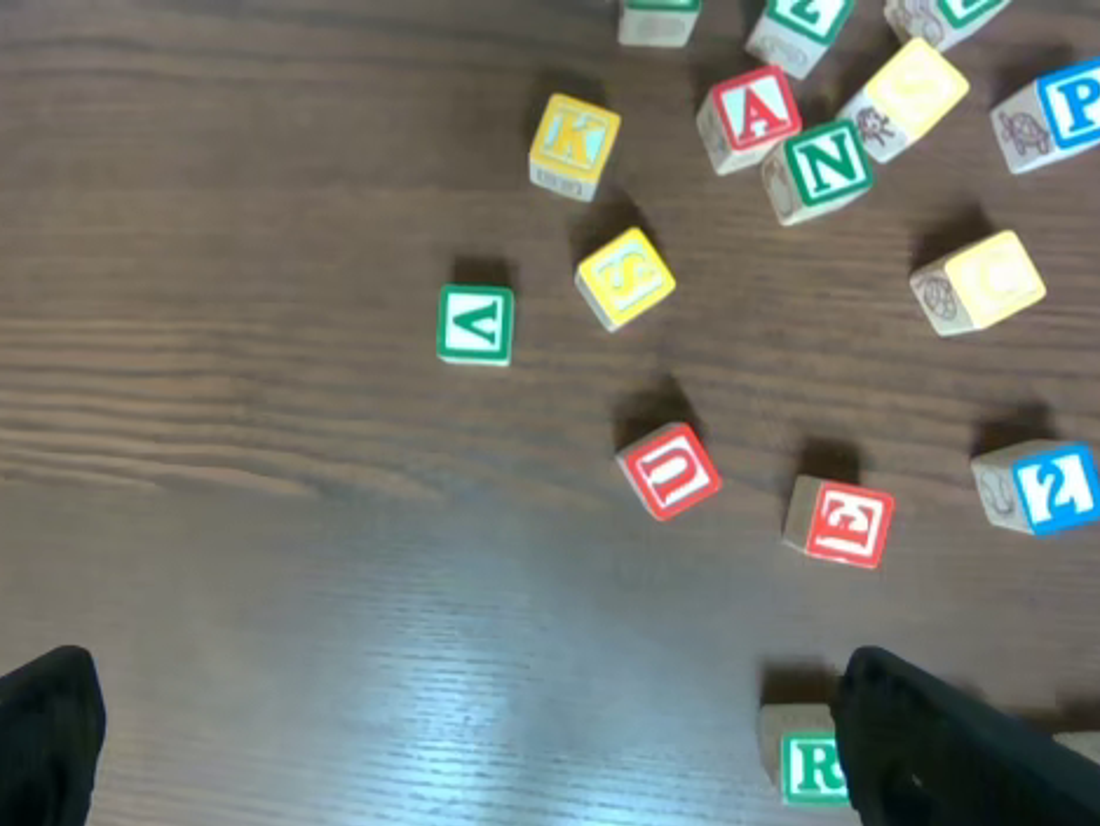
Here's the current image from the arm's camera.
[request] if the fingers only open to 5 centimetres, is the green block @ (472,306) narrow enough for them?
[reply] yes
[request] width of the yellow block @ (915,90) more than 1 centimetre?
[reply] yes
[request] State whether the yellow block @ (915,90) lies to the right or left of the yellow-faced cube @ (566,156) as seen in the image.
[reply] right
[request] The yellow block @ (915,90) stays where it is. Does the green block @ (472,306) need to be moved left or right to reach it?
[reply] right
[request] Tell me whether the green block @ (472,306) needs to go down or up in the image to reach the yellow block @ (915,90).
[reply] up
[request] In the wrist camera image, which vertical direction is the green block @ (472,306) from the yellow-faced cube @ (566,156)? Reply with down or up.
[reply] down
